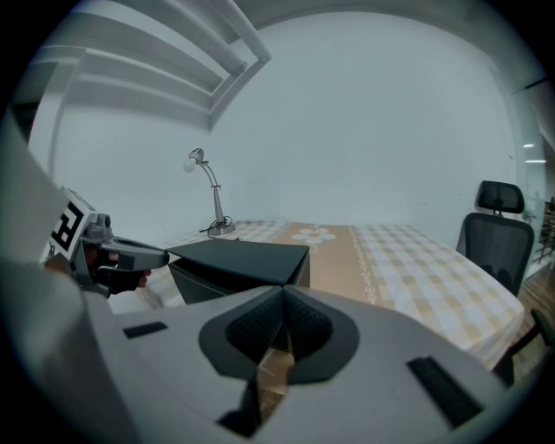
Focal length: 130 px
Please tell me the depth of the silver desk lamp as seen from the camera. The silver desk lamp lies at roughly 64.7cm from the camera.
